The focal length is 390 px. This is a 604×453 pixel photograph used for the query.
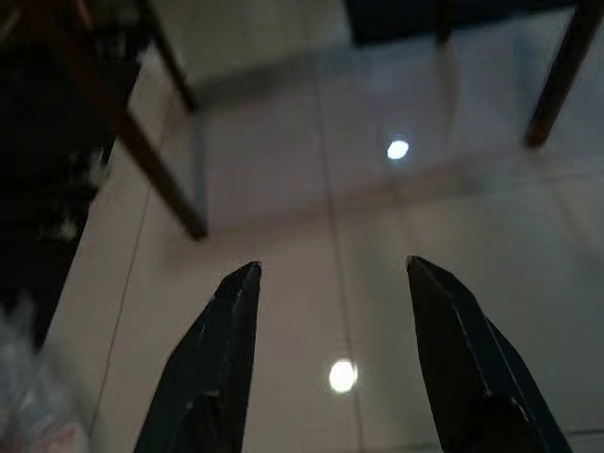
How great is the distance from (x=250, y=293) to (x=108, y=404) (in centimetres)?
93.0

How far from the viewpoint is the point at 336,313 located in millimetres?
840

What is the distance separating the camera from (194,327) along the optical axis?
0.275ft

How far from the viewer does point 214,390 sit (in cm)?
6.8

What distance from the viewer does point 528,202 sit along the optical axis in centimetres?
90.3

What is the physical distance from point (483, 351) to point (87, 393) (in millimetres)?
1008

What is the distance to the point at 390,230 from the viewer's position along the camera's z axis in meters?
0.925

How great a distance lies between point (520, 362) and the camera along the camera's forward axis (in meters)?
0.070

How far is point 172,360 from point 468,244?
0.881 metres

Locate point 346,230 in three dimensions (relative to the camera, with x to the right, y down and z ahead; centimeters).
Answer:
(10.3, 1.3, 95.1)

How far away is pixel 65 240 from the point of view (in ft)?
3.587

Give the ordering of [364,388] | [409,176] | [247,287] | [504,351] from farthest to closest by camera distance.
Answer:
[409,176]
[364,388]
[247,287]
[504,351]

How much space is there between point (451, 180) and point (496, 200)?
0.117m

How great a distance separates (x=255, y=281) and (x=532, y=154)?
1.081 meters

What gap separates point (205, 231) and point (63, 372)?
45.7cm

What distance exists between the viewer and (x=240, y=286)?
0.091 m

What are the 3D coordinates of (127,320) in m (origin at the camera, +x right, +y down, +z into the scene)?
(-0.428, 0.230, 0.937)

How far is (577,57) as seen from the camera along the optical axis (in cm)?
82.4

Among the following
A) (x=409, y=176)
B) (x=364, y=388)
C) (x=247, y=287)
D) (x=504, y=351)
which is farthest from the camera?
(x=409, y=176)

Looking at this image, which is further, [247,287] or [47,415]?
[47,415]

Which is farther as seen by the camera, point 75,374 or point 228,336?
point 75,374

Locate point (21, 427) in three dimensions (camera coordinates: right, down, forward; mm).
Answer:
(-548, 391, 753)

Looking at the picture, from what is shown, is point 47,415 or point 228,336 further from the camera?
point 47,415
